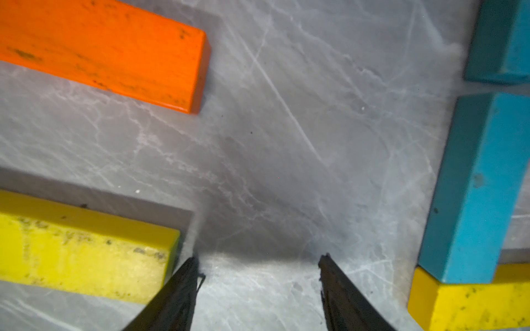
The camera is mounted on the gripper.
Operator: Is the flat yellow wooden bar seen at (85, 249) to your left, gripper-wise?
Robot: yes
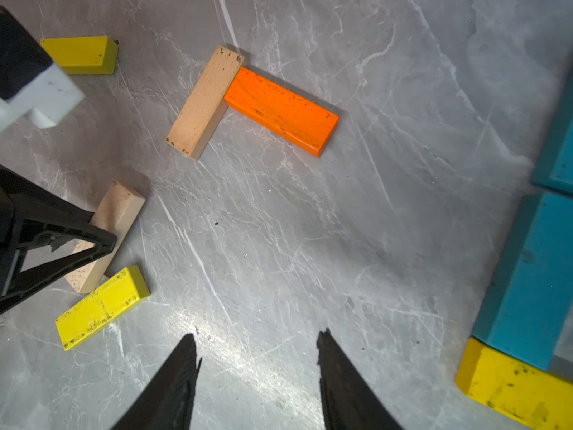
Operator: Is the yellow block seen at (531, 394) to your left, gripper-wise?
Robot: no
